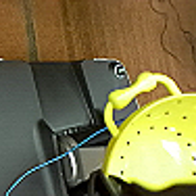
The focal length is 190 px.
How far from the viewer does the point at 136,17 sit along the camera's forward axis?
1.26 meters

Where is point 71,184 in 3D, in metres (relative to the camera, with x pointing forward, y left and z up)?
(0.448, 0.063, -0.207)

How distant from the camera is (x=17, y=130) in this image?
0.46 m

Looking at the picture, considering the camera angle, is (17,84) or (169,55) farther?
(169,55)

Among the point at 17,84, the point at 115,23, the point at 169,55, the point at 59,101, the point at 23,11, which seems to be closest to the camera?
the point at 17,84

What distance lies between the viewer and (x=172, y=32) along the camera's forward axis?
1.45m

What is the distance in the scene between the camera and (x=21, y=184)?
1.418 feet

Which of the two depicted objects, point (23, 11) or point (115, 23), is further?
point (115, 23)

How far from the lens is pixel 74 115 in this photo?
2.035 feet

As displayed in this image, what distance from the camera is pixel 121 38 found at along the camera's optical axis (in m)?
1.15

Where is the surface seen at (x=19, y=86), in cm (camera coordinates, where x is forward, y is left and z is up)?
(49.0, 21.2, 3.1)

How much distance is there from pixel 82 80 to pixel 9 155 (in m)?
0.35

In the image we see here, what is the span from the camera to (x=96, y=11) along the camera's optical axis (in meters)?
1.08

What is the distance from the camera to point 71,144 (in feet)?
1.44

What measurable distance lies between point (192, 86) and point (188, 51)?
0.28m

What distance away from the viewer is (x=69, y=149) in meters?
0.44

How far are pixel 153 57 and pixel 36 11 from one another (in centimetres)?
77.7

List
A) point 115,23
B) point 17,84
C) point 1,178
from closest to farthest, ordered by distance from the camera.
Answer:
point 1,178 → point 17,84 → point 115,23

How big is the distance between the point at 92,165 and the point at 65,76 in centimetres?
34.1

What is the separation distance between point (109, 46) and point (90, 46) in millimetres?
121

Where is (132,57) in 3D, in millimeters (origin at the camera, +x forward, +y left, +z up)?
(1175, -201, 244)

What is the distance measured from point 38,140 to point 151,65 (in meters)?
0.98

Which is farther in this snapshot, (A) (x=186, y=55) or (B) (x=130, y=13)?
(A) (x=186, y=55)
